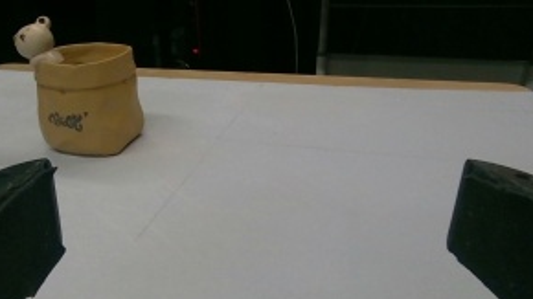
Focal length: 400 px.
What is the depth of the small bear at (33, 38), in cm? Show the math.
True size ~ 2.7 cm
Edges: (29, 24), (41, 61)
Size in the image = sqrt((41 - 29)**2 + (61 - 24)**2) = 39 px
Depth = focal length * true size / size in the image = 400 * 2.7 / 39 = 27.7 cm
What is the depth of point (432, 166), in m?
0.277
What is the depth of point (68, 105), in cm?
30.1
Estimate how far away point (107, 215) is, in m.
0.251
